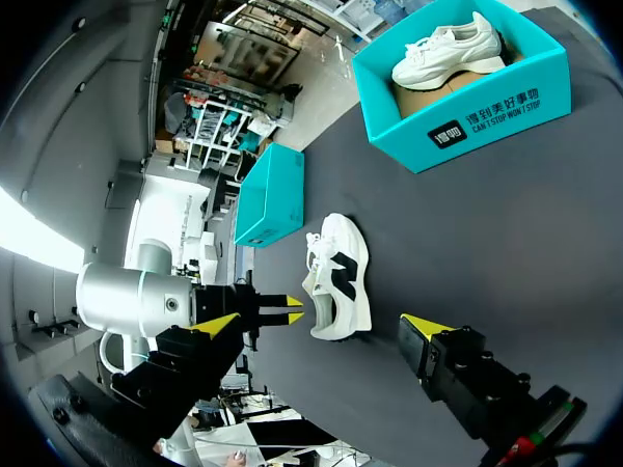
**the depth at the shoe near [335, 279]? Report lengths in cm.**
42.0 cm

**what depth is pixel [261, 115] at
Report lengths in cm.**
304.4 cm

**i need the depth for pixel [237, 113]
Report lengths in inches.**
119.0 in

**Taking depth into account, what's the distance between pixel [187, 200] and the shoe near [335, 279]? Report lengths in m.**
4.546 m

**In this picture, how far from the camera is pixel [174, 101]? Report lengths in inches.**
92.3 in

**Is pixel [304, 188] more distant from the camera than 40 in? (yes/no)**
No

